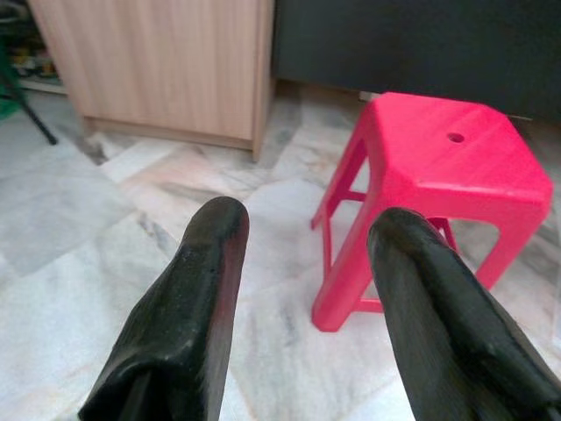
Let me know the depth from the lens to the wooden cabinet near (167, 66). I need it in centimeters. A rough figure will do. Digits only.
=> 92
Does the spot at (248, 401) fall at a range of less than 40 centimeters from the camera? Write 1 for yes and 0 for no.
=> 0
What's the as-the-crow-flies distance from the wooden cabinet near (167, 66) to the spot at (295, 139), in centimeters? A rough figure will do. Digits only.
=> 48
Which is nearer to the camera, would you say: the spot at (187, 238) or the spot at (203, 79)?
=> spot at (187, 238)
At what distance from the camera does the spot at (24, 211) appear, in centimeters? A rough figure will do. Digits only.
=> 92
